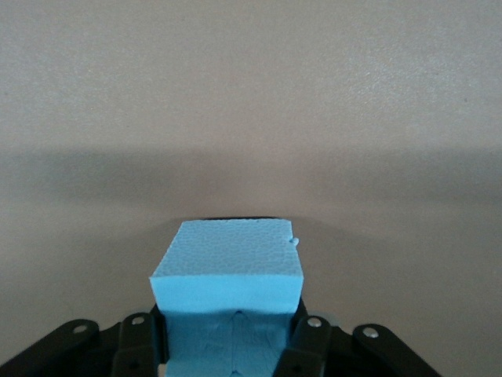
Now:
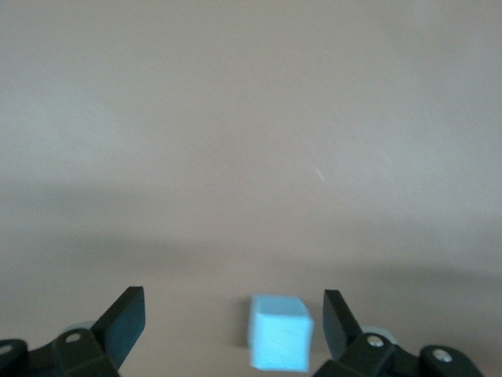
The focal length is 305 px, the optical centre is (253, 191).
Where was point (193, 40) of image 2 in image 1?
out of view
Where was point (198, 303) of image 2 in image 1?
[66, 228]
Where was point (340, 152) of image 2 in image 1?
out of view
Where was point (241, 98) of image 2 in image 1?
out of view
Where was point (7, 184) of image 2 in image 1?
out of view
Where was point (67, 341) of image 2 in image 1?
on the gripper
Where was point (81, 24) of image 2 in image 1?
out of view
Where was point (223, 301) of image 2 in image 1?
[118, 220]
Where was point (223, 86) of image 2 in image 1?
out of view
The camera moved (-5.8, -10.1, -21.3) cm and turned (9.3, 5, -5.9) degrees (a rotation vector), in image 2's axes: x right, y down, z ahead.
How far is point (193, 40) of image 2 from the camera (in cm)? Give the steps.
Match in image 1: out of view, so can't triangulate
Depth ≈ 35.9 cm
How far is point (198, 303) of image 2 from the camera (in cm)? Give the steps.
Match in image 1: (66, 228)
Lens distortion: small
Corrected for the turn = (66, 228) rotated by (-9.3, -5, 5.9) degrees = (15, 261)
Disparity in x = 15 - 198 = -183 px
Pixels from centre = 15 - 253 = -238 px
Depth = (focal length × move right - pixels from centre × move ahead) / disparity = (305 × (-5.8) - (-238) × (-21.3)) / (-183) = (-1769 - 5069.4) / (-183) = -6838.4 / (-183) = 37.4 cm
